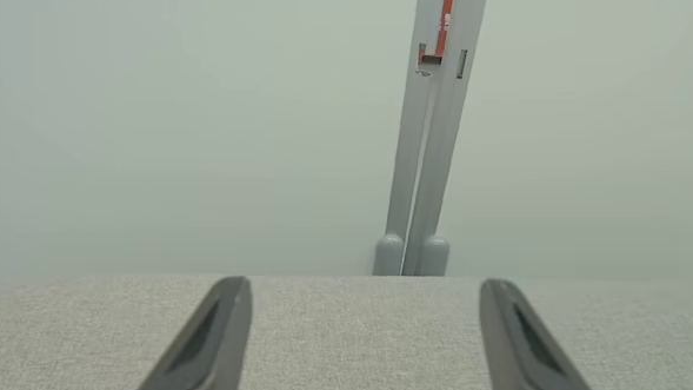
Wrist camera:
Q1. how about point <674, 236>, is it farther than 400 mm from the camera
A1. yes

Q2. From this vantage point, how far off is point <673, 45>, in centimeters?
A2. Its depth is about 75.4 cm.

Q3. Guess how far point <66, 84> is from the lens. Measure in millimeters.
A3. The depth is 685 mm.

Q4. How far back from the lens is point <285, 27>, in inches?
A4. It's roughly 27.2 in from the lens.

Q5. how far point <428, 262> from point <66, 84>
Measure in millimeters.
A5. Close to 529 mm.

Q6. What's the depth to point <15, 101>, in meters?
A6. Roughly 0.685 m.

